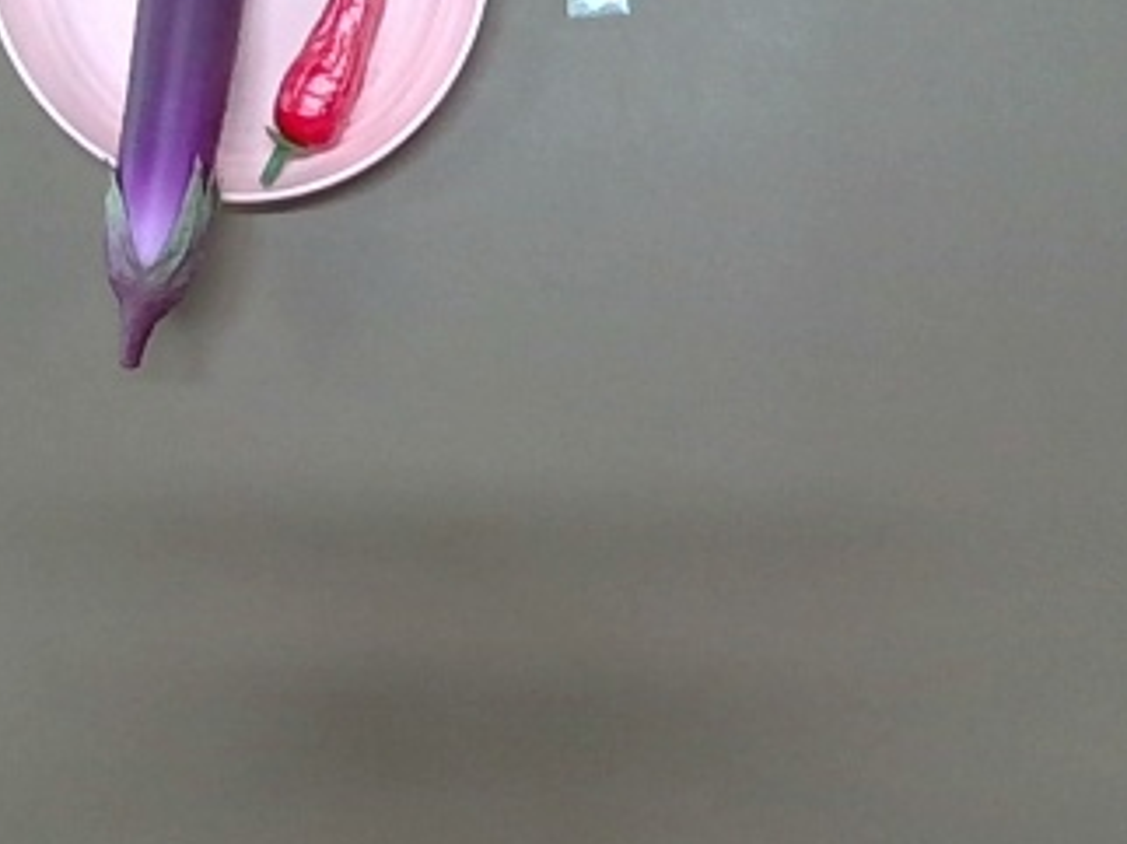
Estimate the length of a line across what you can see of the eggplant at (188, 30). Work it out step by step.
Actual span ≈ 3.8 cm
Endpoints: (135, 27), (240, 33)
Apparent span = √((240 − 135)² + (33 − 27)²) = 105 px
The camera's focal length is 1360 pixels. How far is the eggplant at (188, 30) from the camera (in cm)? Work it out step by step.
Distance = focal length × actual span ÷ apparent span = 1360 × 3.8 ÷ 105 = 49.2 cm
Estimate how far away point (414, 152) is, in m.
0.554
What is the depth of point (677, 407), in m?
0.567
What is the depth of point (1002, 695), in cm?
58.1
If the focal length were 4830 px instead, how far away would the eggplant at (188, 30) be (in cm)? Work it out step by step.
Distance = focal length × actual span ÷ apparent span = 4830 × 3.8 ÷ 105 = 174.8 cm
